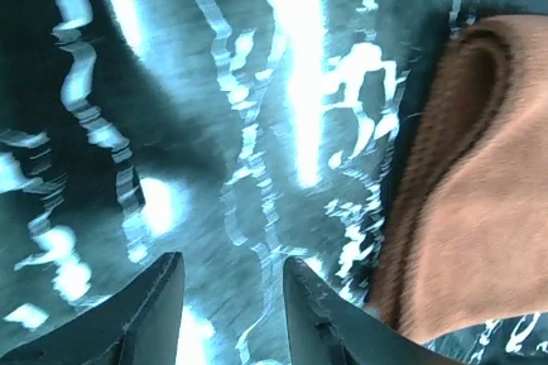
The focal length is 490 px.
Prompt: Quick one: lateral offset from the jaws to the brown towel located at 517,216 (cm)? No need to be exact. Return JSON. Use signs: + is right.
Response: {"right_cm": 13}

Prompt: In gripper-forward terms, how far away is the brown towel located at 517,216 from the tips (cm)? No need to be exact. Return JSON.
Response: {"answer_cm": 6}

